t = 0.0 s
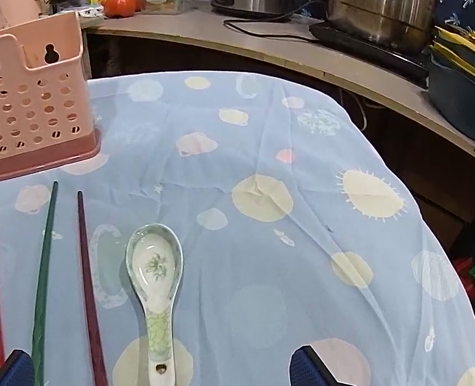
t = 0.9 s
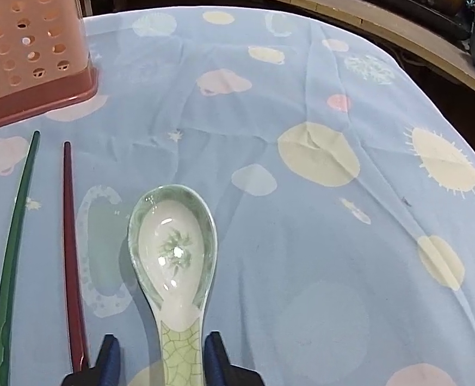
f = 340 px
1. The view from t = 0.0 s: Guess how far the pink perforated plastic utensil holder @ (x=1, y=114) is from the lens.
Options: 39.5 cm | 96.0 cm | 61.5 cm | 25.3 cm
25.3 cm
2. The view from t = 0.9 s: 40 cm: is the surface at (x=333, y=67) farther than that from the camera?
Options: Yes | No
No
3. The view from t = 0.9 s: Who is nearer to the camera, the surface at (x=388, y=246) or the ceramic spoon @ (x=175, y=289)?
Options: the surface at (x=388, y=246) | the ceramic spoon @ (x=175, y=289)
the ceramic spoon @ (x=175, y=289)
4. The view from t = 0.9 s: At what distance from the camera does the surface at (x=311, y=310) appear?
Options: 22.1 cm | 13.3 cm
13.3 cm
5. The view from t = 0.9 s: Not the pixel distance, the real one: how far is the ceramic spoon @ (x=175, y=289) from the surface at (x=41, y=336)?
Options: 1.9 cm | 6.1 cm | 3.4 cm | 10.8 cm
6.1 cm
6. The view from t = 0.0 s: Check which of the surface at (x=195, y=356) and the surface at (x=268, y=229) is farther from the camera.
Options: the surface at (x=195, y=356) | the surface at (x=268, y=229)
the surface at (x=268, y=229)
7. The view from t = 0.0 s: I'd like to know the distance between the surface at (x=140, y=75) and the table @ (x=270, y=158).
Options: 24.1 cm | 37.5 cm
24.1 cm
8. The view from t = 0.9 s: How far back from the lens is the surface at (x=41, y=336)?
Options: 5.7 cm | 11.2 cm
11.2 cm
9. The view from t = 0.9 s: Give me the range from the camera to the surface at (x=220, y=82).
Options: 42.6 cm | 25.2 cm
25.2 cm
